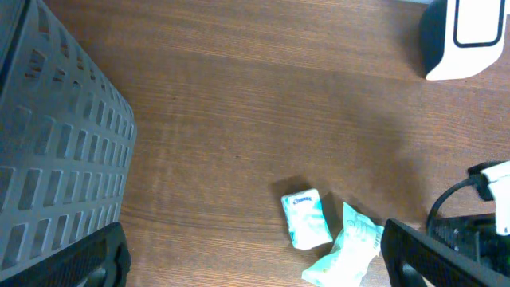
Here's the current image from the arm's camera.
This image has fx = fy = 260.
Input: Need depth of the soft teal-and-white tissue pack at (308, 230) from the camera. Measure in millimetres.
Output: 352
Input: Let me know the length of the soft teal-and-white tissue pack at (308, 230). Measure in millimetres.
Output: 75
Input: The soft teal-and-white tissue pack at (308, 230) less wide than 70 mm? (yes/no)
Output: yes
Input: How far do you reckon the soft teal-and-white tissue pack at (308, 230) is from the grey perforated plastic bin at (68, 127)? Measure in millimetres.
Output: 298
